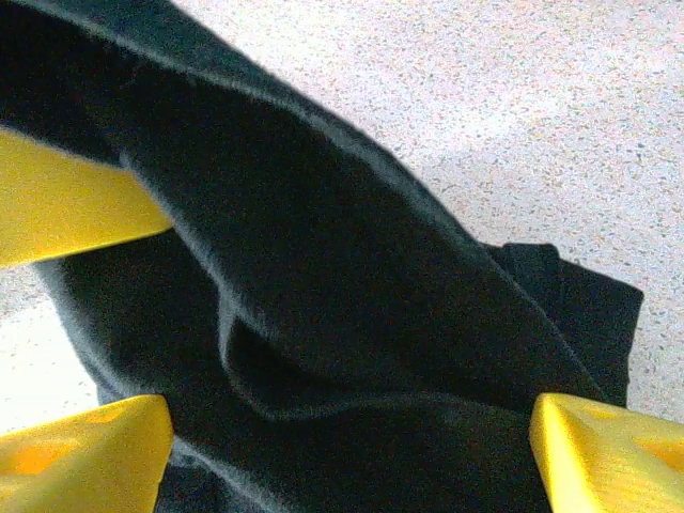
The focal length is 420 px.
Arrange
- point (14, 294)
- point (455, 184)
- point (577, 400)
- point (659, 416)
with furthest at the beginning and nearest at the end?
point (14, 294)
point (455, 184)
point (659, 416)
point (577, 400)

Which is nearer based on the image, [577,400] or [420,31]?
[577,400]

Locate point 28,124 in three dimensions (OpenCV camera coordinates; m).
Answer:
(-0.046, -0.020, 0.061)

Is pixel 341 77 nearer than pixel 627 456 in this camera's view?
No

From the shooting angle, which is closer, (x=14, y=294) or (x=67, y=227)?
(x=67, y=227)

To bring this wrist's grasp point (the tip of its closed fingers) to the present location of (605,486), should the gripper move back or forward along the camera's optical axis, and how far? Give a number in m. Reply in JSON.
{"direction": "back", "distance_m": 0.025}

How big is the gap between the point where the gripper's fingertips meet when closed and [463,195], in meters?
0.239

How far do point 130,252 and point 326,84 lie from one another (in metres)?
0.325

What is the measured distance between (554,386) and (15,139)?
0.422 feet

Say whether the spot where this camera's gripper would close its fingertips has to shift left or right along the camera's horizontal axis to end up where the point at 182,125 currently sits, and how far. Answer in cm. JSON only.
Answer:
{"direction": "left", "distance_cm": 3.2}

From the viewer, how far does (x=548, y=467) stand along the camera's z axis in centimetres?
8.6

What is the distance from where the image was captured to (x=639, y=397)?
0.223 meters

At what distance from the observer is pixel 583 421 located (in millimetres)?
74

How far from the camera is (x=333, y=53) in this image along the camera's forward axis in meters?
0.397

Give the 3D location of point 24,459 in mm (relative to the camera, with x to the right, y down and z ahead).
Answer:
(-55, 34, 71)

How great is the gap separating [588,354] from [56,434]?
0.655 feet

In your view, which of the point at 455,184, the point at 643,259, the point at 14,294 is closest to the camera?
the point at 643,259

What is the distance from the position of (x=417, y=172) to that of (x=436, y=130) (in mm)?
43

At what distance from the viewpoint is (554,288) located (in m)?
0.190

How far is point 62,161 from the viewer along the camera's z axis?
2.73 inches

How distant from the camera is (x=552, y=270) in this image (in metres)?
0.192

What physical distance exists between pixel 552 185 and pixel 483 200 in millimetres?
48

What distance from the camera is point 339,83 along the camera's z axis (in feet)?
1.240

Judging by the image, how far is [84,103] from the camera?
71 mm

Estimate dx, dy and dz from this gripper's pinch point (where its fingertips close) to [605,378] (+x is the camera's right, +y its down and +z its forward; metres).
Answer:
(0.118, 0.019, 0.096)

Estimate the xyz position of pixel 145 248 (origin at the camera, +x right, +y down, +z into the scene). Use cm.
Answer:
(-4.7, -0.3, 10.0)
